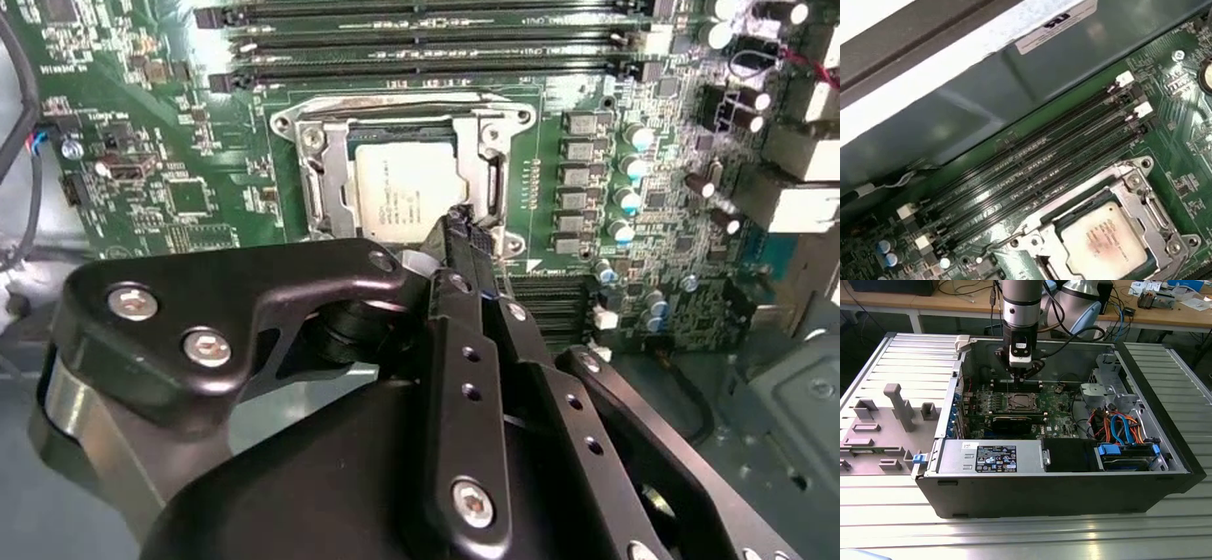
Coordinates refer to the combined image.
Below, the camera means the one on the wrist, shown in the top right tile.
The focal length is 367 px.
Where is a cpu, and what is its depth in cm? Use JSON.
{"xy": [1102, 241], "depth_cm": 21.6}
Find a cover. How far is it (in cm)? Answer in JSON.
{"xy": [1145, 200], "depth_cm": 21.8}
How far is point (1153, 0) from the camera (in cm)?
15.5
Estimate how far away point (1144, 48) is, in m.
0.228
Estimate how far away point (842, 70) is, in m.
0.077
